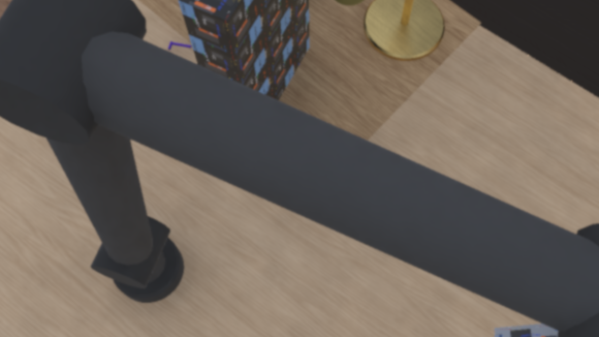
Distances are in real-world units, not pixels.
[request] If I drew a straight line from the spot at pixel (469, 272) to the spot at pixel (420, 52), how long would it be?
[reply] About 28.9 inches.
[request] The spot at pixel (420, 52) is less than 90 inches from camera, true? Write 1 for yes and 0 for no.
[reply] 1
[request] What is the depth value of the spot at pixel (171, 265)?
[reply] About 35.0 inches.
